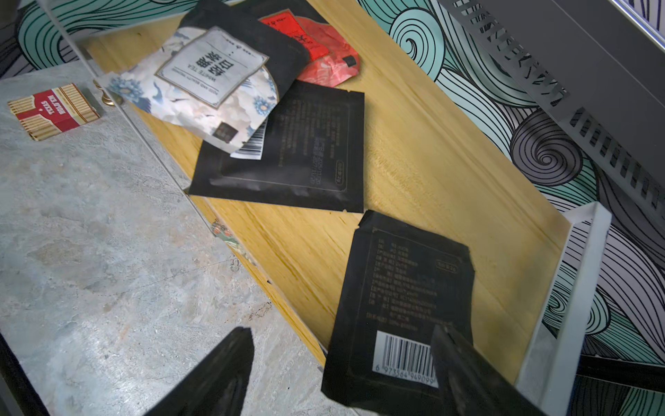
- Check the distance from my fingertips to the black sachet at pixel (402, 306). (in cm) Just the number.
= 4.6
